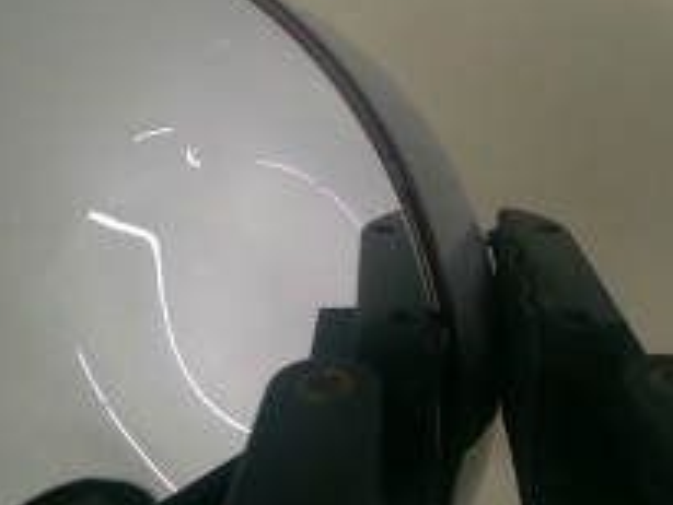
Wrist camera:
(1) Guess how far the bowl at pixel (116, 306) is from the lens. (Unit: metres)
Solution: ~0.170 m
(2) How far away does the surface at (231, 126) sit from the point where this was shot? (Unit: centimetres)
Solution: ~13.6 cm
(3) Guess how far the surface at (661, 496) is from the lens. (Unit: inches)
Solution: ~2.3 in
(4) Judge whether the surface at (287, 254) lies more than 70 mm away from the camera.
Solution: Yes
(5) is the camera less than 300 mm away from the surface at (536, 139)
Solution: Yes
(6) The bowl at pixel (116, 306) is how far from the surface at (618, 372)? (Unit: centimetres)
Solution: ~12.6 cm
